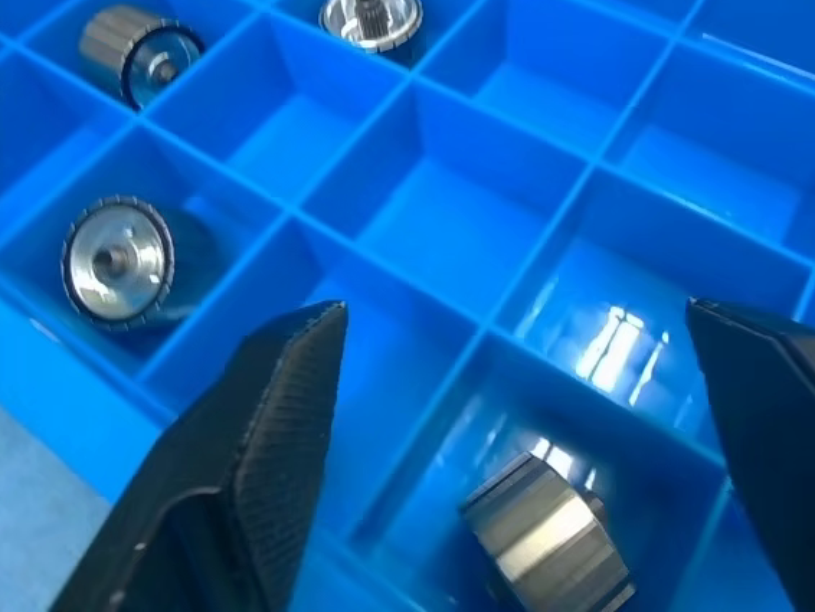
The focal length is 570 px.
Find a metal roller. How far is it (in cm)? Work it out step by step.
Pixel: (136, 262)
Opposite edges: (117, 329), (154, 208)
Size in the image = sqrt((154 - 117)^2 + (329 - 208)^2) = 127 px
Physical size ≈ 3.2 cm
Depth = focal length * physical size / size in the image = 570 * 3.2 / 127 = 14.4 cm
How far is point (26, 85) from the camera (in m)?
0.176
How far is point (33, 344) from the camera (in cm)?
10.9
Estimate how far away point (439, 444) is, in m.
0.136
